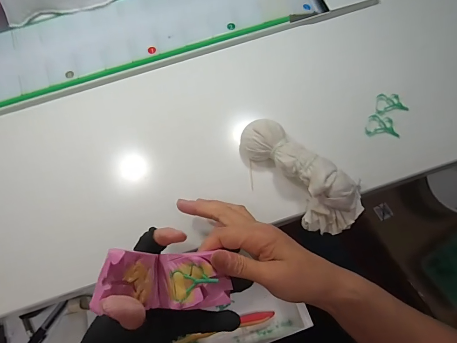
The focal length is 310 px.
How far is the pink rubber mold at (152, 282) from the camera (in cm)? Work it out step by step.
Opposite edges: (92, 294), (233, 287)
Real size ≈ 11.5 cm
Apparent size = √((233 − 92)² + (294 − 287)²) = 141 px
Distance = focal length × real size ÷ apparent size = 310 × 11.5 ÷ 141 = 25.3 cm
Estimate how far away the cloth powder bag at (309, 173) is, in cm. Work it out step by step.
Opposite edges: (248, 124), (350, 226)
Real size ≈ 16.3 cm
Apparent size = √((350 − 248)² + (226 − 124)²) = 144 px
Distance = focal length × real size ÷ apparent size = 310 × 16.3 ÷ 144 = 35.1 cm
